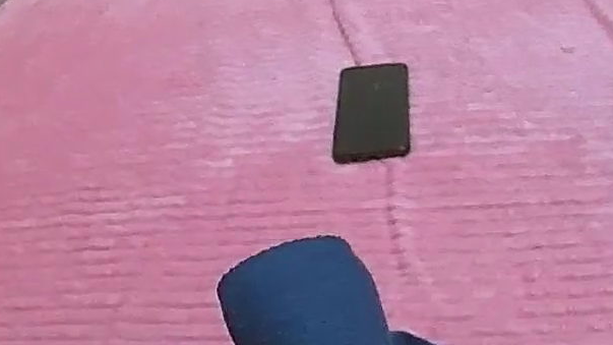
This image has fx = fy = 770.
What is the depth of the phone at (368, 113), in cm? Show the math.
Actual size ≈ 7.5 cm
Endpoints: (335, 114), (408, 112)
Apparent size = √((408 - 335)² + (114 - 112)²) = 73 px
Depth = focal length · actual size / apparent size = 770 · 7.5 / 73 = 79.1 cm
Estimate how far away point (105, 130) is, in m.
0.83
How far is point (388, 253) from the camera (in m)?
0.62
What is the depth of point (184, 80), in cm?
87.9
